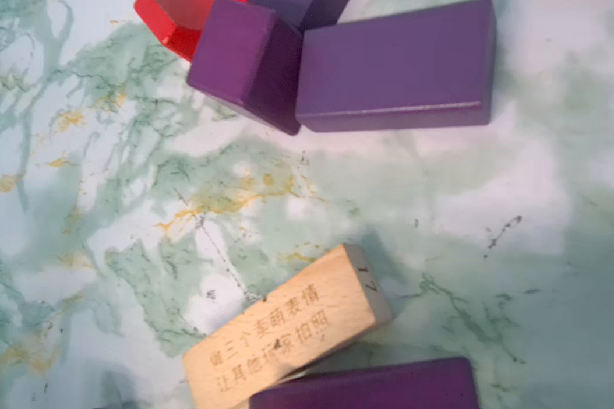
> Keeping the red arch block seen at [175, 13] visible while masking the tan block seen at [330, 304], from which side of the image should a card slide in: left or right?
right
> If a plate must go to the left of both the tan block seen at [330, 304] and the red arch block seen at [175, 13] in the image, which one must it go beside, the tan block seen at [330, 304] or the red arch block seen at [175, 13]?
the red arch block
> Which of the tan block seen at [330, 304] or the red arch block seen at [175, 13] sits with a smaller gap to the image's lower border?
the tan block
